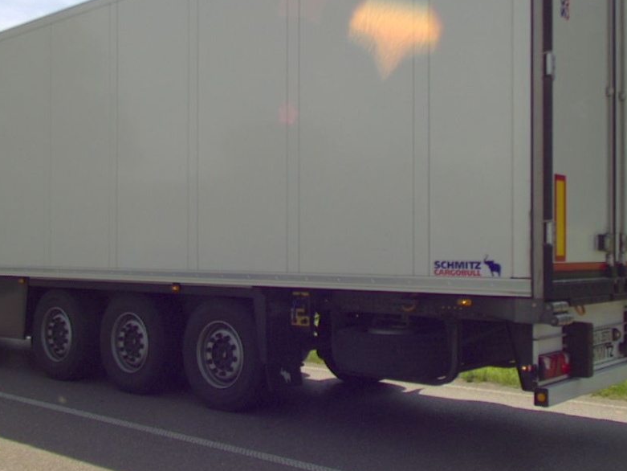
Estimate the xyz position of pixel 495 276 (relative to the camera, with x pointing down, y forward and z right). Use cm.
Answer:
(26, 541, 120)

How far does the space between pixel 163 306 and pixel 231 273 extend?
4.76 ft

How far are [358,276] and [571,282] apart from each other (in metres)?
1.62

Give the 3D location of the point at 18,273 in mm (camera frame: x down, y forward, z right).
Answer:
(431, 9109, -3433)

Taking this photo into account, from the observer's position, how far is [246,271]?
6784mm

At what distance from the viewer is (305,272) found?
638cm

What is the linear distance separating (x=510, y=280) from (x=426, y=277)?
24.5 inches

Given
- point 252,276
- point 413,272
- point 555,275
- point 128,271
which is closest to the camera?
point 555,275

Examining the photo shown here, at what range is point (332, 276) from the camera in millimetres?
6205

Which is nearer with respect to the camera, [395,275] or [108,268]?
[395,275]

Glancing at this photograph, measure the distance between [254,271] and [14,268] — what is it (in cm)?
383

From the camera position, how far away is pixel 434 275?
5.66m

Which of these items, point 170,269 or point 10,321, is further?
point 10,321

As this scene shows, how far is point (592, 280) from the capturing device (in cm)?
500

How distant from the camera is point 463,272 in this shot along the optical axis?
18.2 feet

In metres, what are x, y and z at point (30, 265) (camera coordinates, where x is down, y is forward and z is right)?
(0.34, 8.90, -3.22)

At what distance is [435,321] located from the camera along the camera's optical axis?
7.71 meters

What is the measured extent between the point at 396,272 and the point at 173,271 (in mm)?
2420

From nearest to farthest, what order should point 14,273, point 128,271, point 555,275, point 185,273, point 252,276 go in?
point 555,275 → point 252,276 → point 185,273 → point 128,271 → point 14,273

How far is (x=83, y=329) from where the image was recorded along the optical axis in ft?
27.3

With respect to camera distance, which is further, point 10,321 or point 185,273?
point 10,321

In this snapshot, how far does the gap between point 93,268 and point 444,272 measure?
407cm

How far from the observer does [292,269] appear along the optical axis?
645cm
